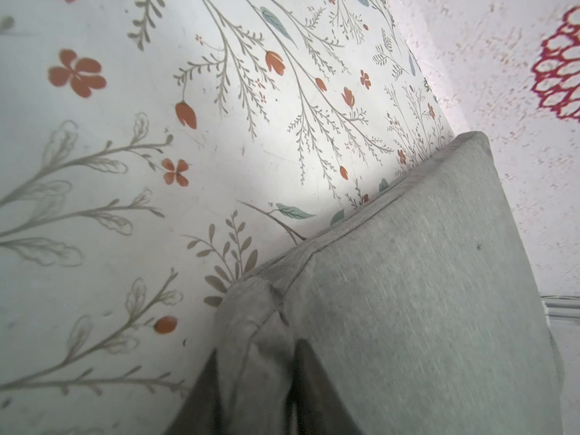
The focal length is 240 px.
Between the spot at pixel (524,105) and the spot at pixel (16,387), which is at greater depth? The spot at pixel (524,105).
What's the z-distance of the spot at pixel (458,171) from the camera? Around 249 mm.
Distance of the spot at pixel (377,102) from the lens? Around 235 mm.
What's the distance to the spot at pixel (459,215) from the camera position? Around 225 mm.
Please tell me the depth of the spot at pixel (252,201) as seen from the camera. Around 123 mm.
